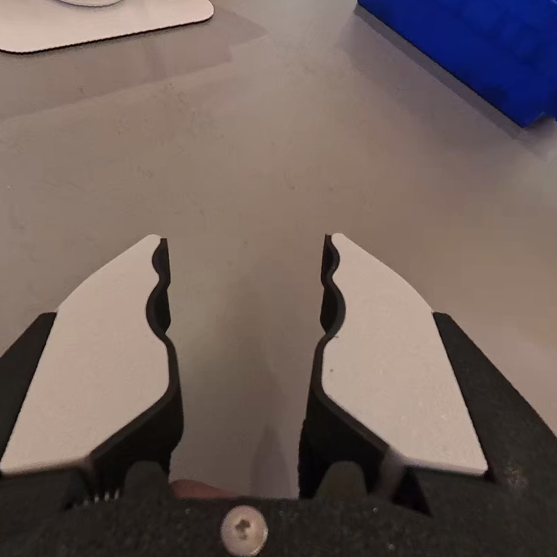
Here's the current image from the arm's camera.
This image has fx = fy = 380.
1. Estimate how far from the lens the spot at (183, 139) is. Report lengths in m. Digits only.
0.292
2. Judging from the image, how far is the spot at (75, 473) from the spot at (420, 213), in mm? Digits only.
312
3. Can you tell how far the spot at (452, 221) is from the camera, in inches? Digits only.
12.8
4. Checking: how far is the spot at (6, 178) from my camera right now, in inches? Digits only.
9.1
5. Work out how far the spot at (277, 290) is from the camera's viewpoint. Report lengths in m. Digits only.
0.247
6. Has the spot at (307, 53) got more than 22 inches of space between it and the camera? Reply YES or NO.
NO
